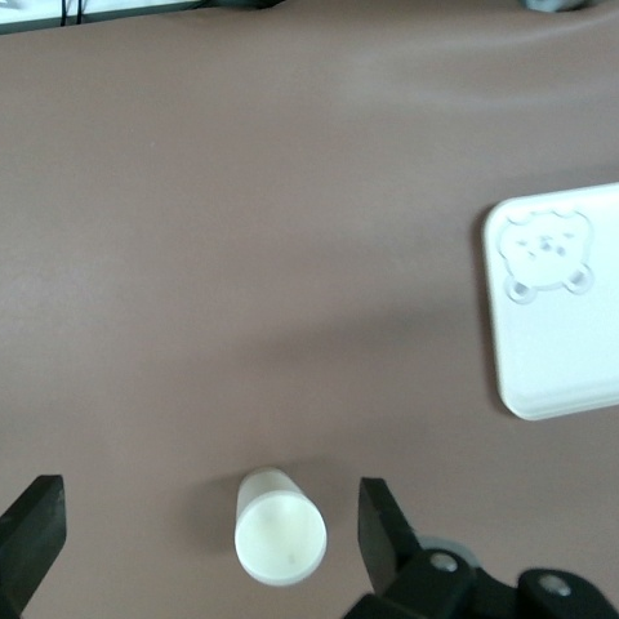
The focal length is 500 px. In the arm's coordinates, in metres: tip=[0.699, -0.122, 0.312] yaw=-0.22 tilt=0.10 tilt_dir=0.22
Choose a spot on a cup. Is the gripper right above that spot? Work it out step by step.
Cup: at (280, 525)
Going straight down, the gripper lands at: (201, 366)
Error right in the picture: about 0.063 m
Error up in the picture: about -0.125 m
Picture right, in the arm's axes = (cos(yaw), sin(yaw)) = (cos(-0.22), sin(-0.22)) = (0.976, -0.218)
Picture up, in the arm's axes = (-sin(yaw), cos(yaw)) = (0.218, 0.976)
Move = error right * picture right + error up * picture up = 0.063 * (0.976, -0.218) + (-0.125) * (0.218, 0.976) = (0.034, -0.136) m
Target = tip + move = (0.699, -0.122) + (0.034, -0.136) = (0.733, -0.258) m
Length of the move = sqrt(0.034^2 + (-0.136)^2) = 0.140 m
Lined up (within 0.02 m)? 0.140 >= 0.02, so no
